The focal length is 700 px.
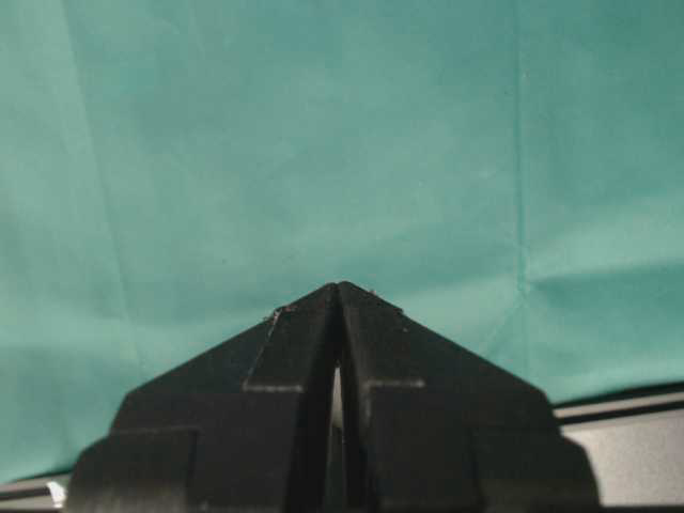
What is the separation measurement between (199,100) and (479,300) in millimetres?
202

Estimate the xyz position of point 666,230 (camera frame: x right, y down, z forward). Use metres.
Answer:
(0.194, -0.022, 0.410)

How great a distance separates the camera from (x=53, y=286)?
422 mm

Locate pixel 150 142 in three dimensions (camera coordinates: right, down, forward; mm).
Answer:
(-106, -71, 394)

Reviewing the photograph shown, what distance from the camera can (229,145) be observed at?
0.39 metres

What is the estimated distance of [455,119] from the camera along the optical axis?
1.278 ft

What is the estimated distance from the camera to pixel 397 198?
15.92 inches

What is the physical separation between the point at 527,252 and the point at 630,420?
0.14 metres

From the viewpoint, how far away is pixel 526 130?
39.1cm

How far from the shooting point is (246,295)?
1.389ft

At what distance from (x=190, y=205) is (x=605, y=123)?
0.24 m

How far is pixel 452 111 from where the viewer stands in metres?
0.39

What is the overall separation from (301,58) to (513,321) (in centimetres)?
20.1

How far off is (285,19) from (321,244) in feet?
0.42

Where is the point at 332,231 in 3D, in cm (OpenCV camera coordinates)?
(-0.3, -2.1, 41.1)

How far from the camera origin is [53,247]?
1.358 ft

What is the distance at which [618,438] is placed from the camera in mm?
455

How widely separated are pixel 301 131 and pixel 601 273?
7.78 inches
